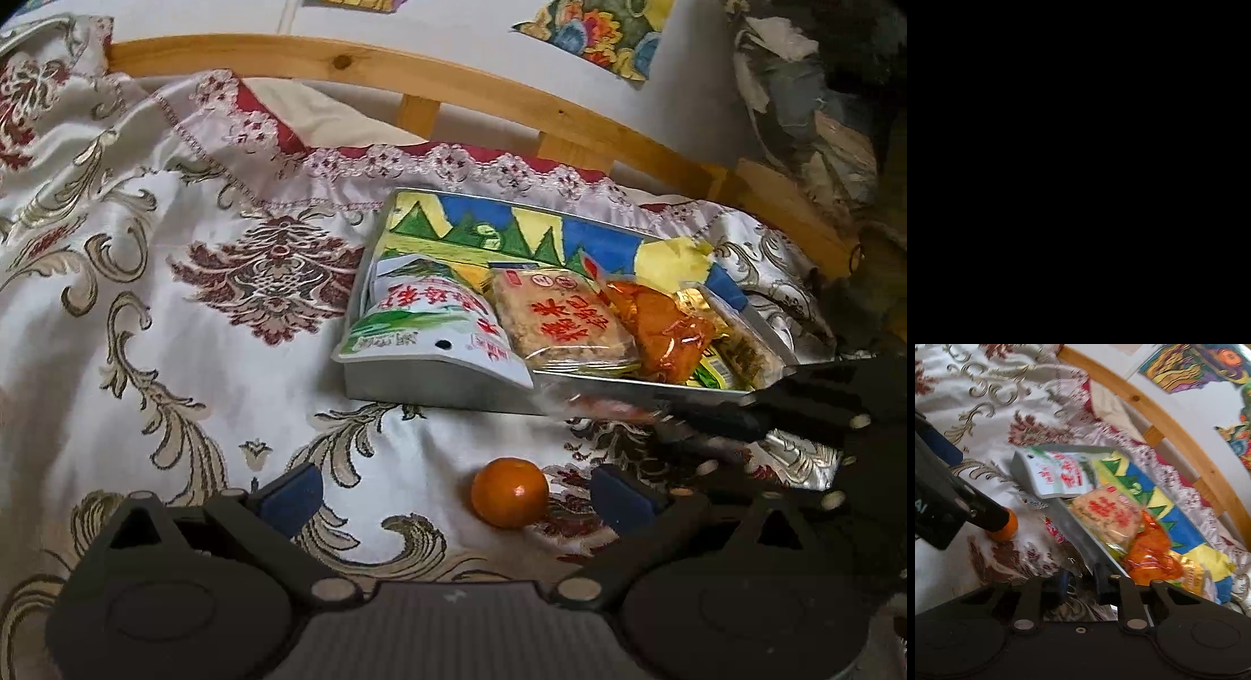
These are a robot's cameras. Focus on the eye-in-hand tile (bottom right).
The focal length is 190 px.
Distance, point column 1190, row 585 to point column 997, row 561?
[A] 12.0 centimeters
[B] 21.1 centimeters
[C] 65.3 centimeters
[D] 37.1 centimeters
B
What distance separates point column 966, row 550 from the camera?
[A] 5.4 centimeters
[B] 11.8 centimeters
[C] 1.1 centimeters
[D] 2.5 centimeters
B
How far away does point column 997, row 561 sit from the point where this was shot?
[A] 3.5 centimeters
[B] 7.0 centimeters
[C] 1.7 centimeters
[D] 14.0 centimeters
D
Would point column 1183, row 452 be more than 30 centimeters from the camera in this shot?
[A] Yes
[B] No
A
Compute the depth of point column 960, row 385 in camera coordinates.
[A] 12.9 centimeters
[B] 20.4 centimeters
B
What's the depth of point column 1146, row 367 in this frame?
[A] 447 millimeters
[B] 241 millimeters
A
